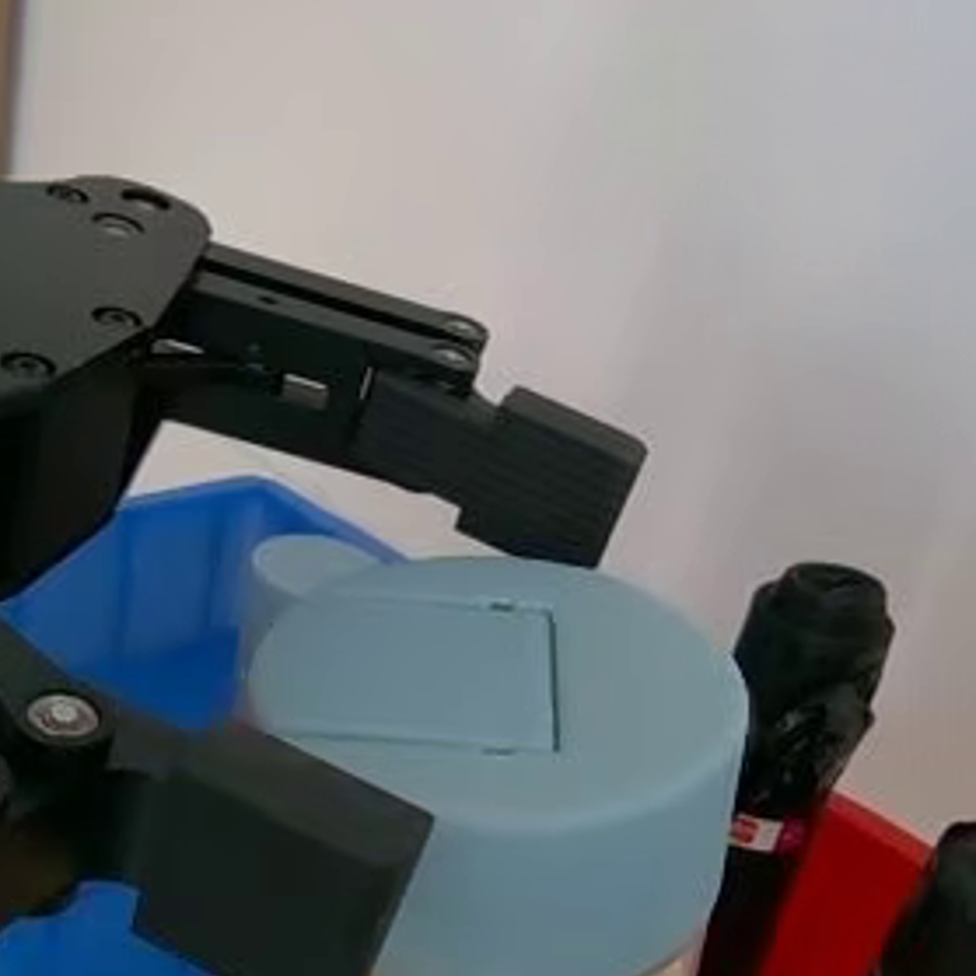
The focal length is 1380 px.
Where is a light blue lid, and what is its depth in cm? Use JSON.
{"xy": [554, 711], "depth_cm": 12.6}
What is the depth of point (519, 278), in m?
0.612
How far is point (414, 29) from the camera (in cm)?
62.1
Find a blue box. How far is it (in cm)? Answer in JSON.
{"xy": [134, 613], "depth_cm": 54.0}
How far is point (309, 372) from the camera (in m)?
0.162
